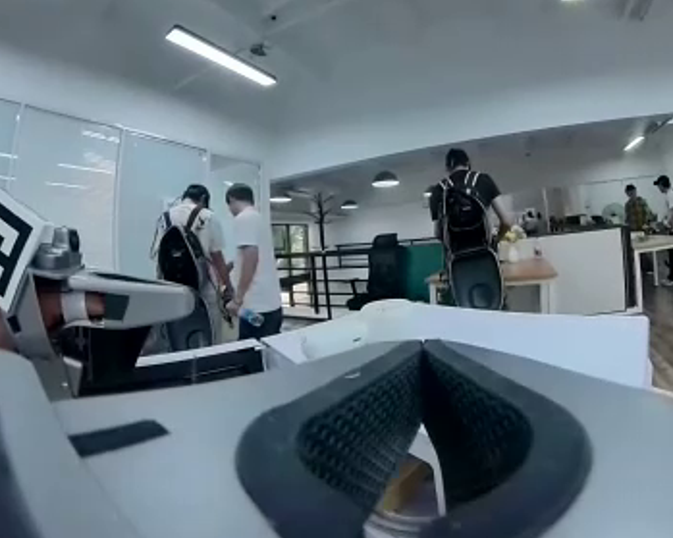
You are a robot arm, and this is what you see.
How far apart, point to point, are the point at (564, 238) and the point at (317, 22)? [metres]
The distance is about 3.9 meters.
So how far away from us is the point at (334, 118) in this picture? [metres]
It's roughly 3.9 meters from the lens.
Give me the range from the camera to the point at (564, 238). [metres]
About 2.4 meters.
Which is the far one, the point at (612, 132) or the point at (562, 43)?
Looks like the point at (612, 132).
